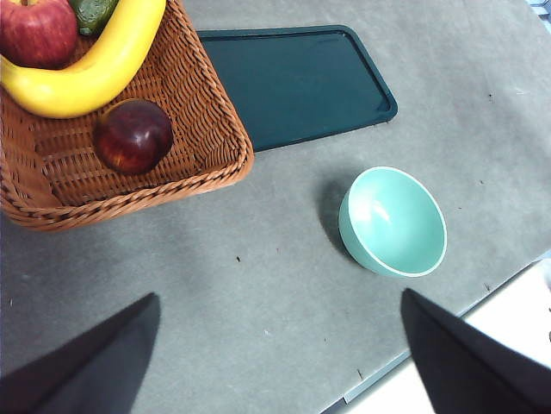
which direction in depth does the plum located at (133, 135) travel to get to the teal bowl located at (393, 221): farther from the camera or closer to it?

farther

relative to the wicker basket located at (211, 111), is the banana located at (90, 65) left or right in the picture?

left

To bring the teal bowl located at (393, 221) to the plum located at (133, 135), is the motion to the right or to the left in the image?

left

